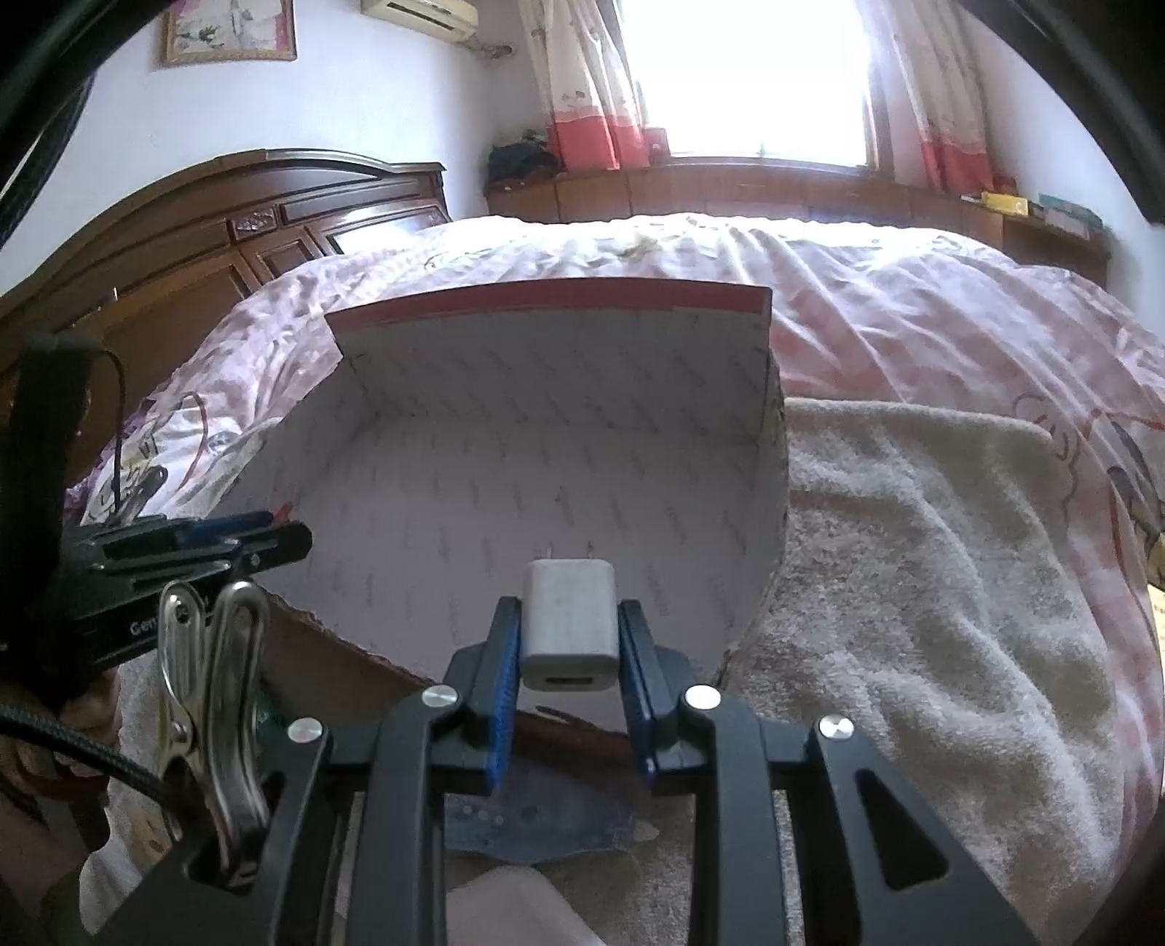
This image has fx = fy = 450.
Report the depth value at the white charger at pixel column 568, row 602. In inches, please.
4.3 in
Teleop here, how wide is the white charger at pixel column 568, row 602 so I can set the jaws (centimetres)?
2.3 cm
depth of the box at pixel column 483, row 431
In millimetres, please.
270 mm
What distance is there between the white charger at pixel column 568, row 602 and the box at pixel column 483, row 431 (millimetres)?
182 mm
